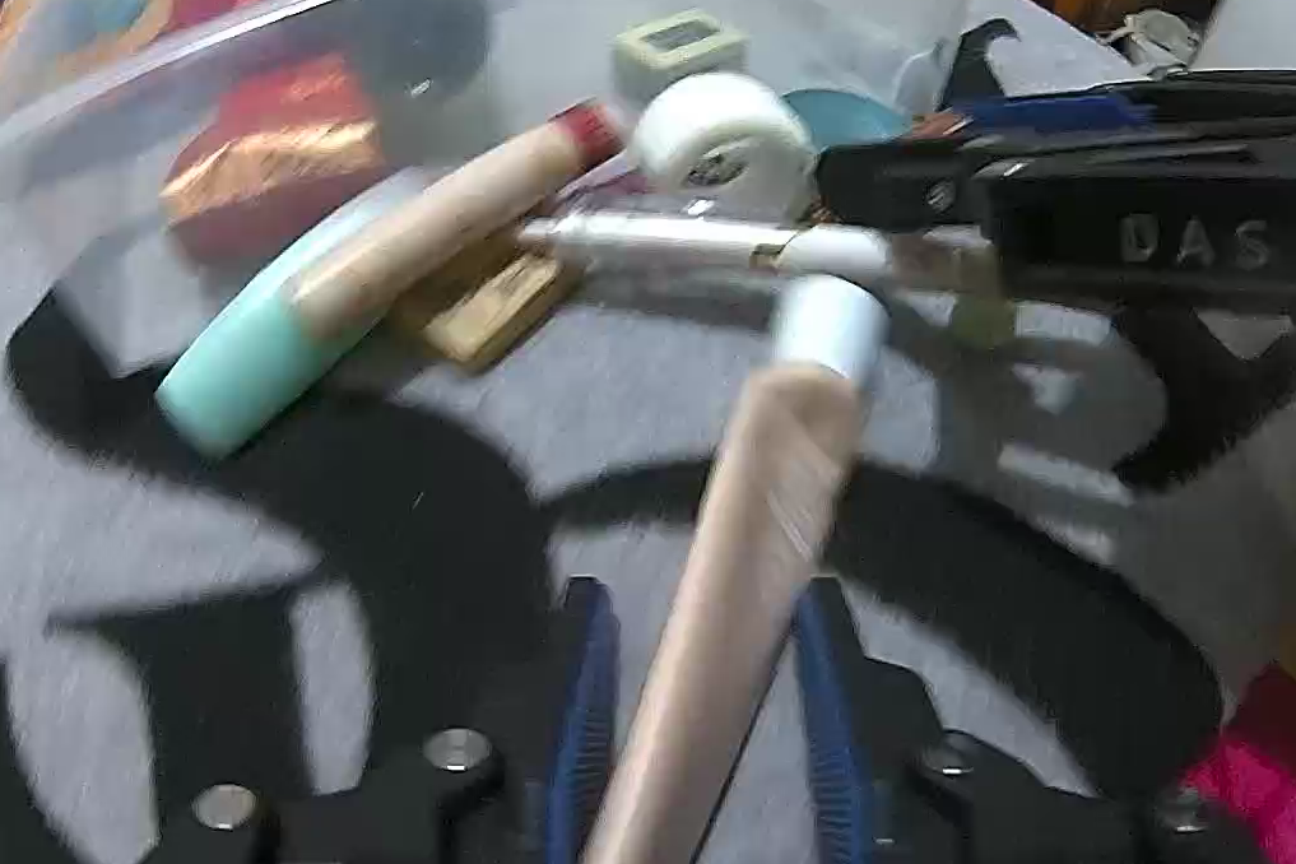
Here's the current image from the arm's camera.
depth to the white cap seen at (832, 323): 138 millimetres.
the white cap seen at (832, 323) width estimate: 20 millimetres.
